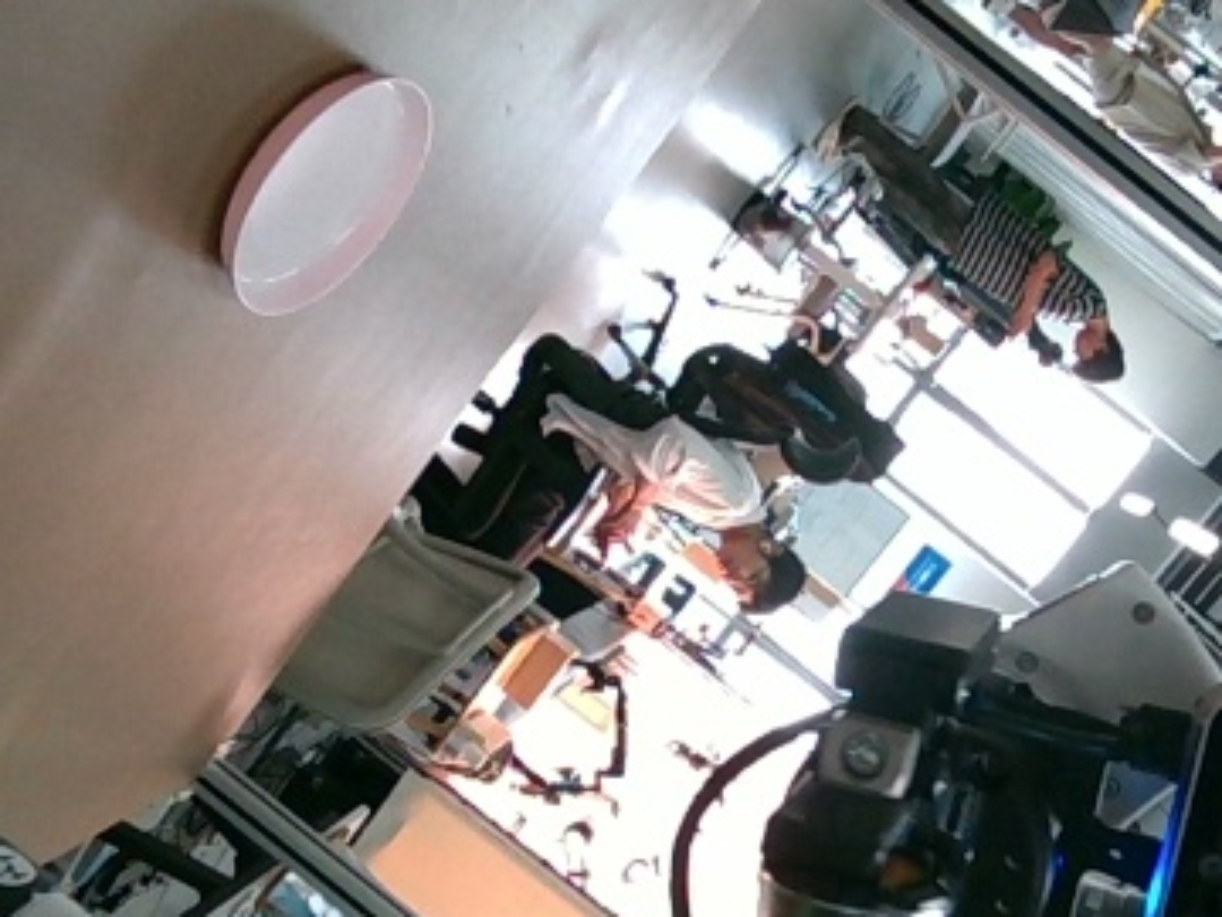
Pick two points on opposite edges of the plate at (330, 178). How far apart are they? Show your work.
Real span ≈ 18.0 cm
Edges: (233, 281), (420, 94)
Apparent span = √((420 − 233)² + (281 − 94)²) = 264 px
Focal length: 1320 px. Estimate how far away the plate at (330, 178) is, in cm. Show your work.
Distance = focal length × real span ÷ apparent span = 1320 × 18.0 ÷ 264 = 90.0 cm
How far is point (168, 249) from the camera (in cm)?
78.8
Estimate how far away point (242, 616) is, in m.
1.346
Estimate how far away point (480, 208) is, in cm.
115.3
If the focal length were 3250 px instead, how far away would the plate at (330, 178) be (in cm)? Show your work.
Distance = focal length × real span ÷ apparent span = 3250 × 18.0 ÷ 264 = 221.6 cm
